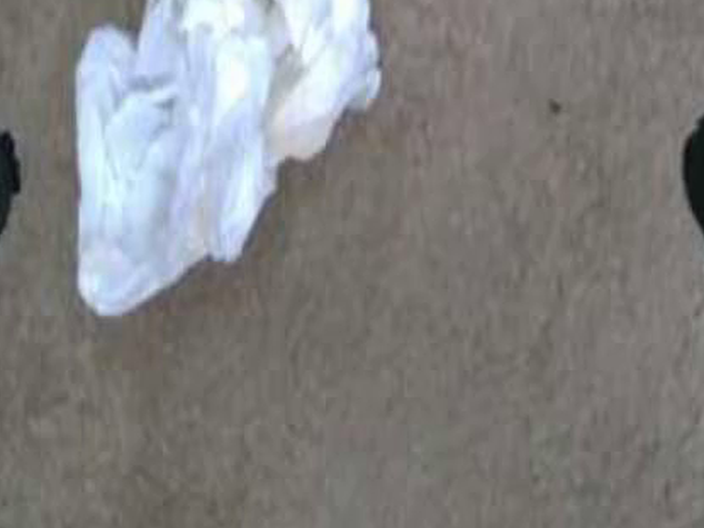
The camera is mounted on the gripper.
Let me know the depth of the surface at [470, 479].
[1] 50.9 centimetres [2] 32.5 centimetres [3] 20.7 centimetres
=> 3
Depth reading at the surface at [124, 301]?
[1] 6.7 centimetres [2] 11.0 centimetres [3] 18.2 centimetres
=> 3
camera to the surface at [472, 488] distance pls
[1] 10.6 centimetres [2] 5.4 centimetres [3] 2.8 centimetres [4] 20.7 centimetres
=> 4
